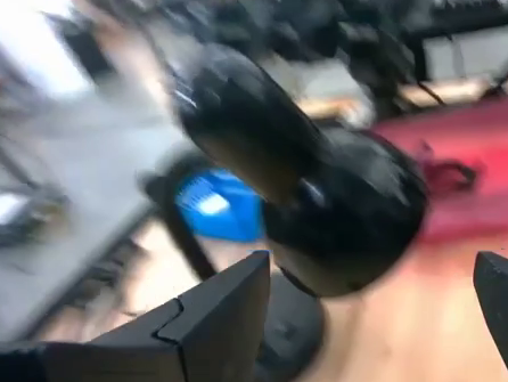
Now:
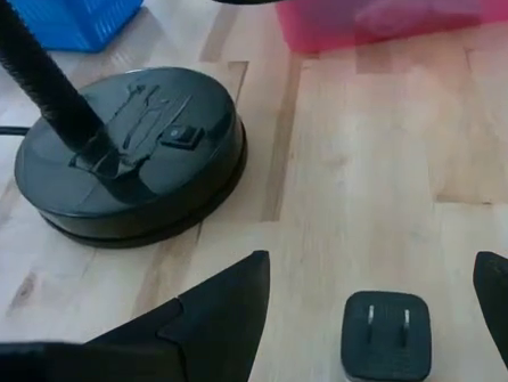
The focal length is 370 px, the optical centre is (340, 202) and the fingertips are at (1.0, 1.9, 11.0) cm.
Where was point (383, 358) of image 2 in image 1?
out of view
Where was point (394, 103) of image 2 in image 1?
[437, 303]
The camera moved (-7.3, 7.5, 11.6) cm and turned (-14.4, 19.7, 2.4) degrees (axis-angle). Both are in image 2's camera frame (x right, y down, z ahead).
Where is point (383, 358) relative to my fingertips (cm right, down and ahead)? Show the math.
Same point in image 1: out of view, so can't triangulate
Depth by eye ≈ 13.2 cm
Right of the camera = (x - centre x) × depth / focal length = (383 - 340) × 13.2 / 370 = 1.5 cm
Down from the camera = (y - centre y) × depth / focal length = (358 - 202) × 13.2 / 370 = 5.6 cm
From the fingertips = (right, down, depth) - fingertips = (1.5, 5.6, 13.2) - (1.0, 1.9, 11.0) = (0.5, 3.7, 2.2) cm
Is that point where the fingertips would close? no
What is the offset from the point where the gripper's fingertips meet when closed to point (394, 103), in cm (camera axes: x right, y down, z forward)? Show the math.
Same point in image 1: (437, 303)
Lens distortion: small
Without the rotation = (437, 303) rotated by (14.4, -19.7, -2.4) degrees = (308, 204)
Disparity in y = 204 - 103 = 101 px
Pixels from centre = 204 - 202 = 2 px
Depth = (focal length × move down - pixels from centre × move ahead) / disparity = (370 × 7.5 - 2 × 11.6) / 101 = (2775 - 23.2) / 101 = 2751.8 / 101 = 27.2 cm
Right of the camera = (x - centre x) × depth / focal length = (394 - 340) × 27.2 / 370 = 4.0 cm
Down from the camera = (y - centre y) × depth / focal length = (103 - 202) × 27.2 / 370 = -7.3 cm
From the fingertips = (right, down, depth) - fingertips = (4.0, -7.3, 27.2) - (1.0, 1.9, 11.0) = (3.0, -9.2, 16.2) cm
Is that point where the fingertips would close? no
